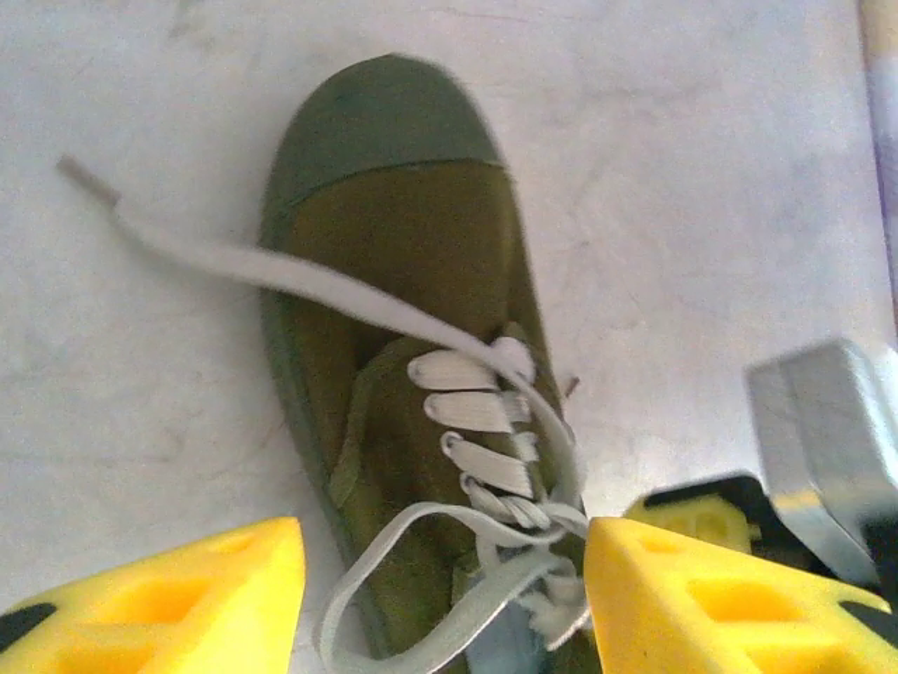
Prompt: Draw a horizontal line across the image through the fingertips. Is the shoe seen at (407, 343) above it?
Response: Yes.

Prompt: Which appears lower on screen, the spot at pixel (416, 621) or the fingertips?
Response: The spot at pixel (416, 621) is lower in the photo.

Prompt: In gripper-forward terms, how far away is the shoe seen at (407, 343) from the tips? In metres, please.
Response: Around 0.071 metres to go.

